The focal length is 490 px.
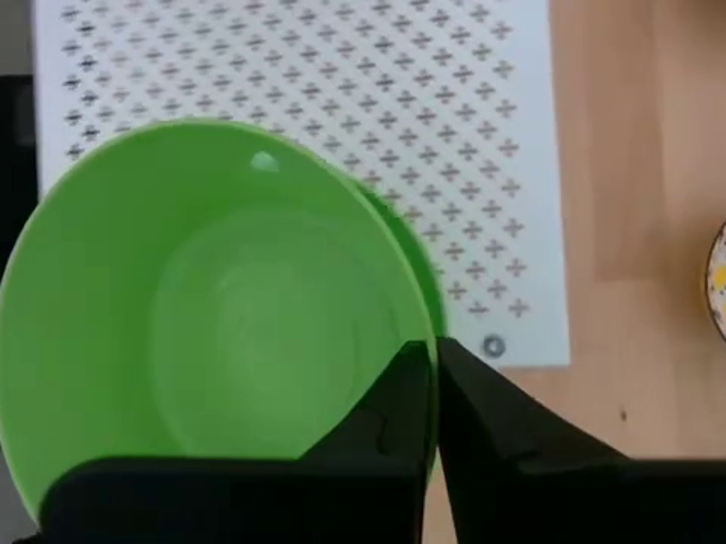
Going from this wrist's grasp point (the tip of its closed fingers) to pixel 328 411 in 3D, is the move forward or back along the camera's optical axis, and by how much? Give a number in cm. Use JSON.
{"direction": "forward", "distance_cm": 3.8}

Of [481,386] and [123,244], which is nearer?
[481,386]

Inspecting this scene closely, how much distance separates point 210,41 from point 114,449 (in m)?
0.173

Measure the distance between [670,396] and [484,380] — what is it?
32.9 centimetres

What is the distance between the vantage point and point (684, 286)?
1.100 ft

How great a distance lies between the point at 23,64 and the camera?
107.4 cm

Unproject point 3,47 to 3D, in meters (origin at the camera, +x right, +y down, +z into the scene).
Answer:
(-0.788, -0.493, 1.084)

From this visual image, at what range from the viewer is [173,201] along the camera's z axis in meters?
0.144

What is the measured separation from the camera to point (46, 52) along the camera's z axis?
0.232 metres

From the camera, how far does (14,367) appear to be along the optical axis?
0.429 feet

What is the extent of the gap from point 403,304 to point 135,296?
0.084 meters

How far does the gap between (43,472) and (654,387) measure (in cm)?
35.8

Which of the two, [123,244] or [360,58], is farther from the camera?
[360,58]

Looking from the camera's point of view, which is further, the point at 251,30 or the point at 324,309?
the point at 251,30

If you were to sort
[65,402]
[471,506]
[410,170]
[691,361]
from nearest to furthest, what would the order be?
[471,506] → [65,402] → [410,170] → [691,361]

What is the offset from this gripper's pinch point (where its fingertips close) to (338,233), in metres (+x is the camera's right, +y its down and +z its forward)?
(-0.021, -0.030, 0.035)

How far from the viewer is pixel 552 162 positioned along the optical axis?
195mm

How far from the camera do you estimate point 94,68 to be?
228mm

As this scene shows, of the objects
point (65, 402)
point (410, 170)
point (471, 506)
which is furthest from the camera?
point (410, 170)

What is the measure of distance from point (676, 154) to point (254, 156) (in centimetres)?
33.2

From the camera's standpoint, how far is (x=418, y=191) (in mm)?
204

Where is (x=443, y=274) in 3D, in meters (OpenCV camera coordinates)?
(0.034, 0.001, 0.205)

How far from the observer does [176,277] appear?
156 millimetres

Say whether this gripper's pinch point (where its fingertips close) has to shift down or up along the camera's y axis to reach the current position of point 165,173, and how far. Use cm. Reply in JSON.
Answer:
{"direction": "up", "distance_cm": 4.6}

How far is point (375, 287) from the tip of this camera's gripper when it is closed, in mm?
38

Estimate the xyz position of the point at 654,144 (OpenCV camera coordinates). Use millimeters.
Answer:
(209, -92, 342)

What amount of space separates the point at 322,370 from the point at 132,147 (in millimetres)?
80
